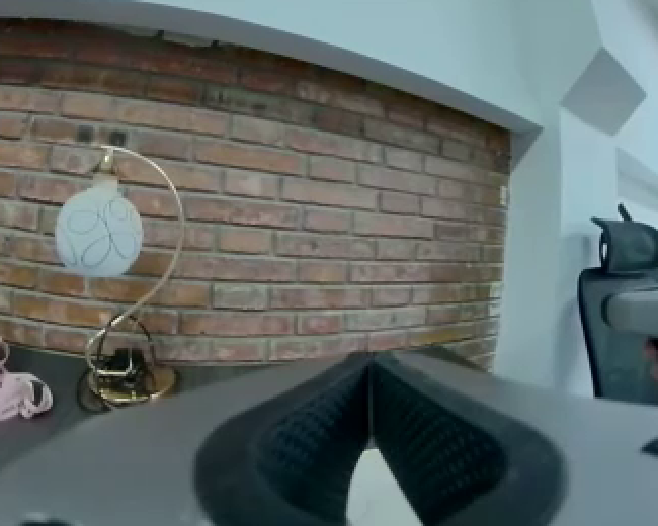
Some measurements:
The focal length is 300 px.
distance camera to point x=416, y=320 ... 80.5 centimetres.
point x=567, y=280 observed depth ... 74.0 centimetres.
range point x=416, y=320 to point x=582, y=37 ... 95.9 centimetres.
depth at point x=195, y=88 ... 55.5 centimetres.
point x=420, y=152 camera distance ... 74.3 centimetres.
